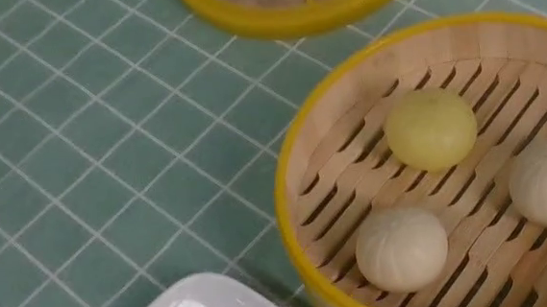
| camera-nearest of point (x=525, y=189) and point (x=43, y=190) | point (x=525, y=189) |
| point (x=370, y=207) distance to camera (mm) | 545 |
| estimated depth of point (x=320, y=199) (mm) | 553 |
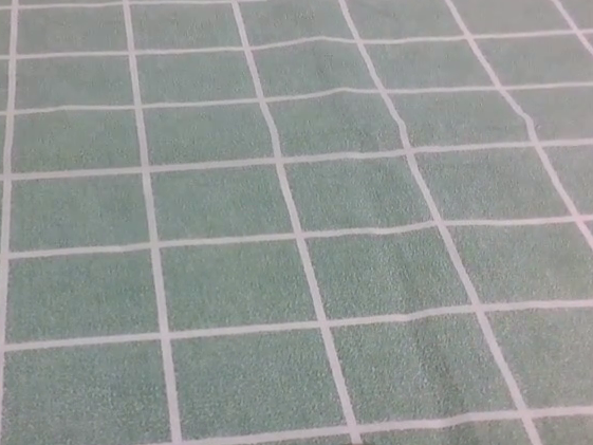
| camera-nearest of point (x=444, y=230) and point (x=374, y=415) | point (x=374, y=415) |
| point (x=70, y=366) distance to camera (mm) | 268 |
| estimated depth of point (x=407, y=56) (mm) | 405 |
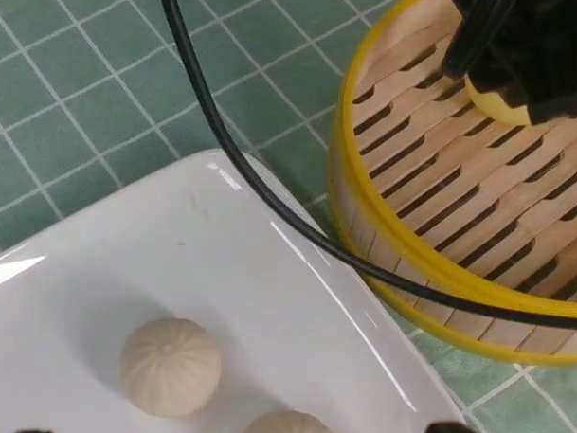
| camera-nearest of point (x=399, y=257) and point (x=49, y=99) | point (x=399, y=257) |
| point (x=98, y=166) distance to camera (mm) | 522 |
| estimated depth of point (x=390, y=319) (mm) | 459 |
